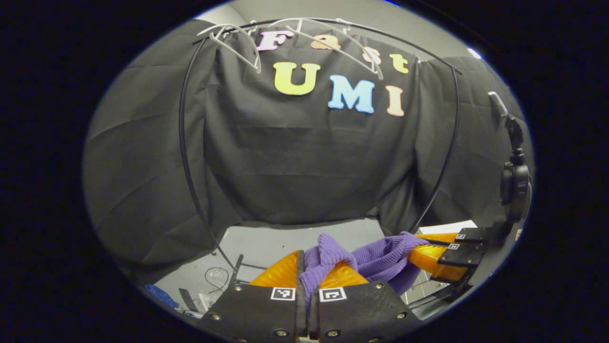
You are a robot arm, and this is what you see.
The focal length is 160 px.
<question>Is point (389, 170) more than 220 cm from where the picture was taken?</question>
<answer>nope</answer>
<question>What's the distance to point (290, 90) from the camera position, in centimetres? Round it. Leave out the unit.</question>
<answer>78</answer>
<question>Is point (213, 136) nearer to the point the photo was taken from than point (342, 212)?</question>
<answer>yep</answer>
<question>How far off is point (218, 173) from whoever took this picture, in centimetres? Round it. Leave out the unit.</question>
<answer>91</answer>
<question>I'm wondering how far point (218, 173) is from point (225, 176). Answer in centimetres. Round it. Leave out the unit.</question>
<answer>6</answer>
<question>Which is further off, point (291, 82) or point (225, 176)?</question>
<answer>point (225, 176)</answer>
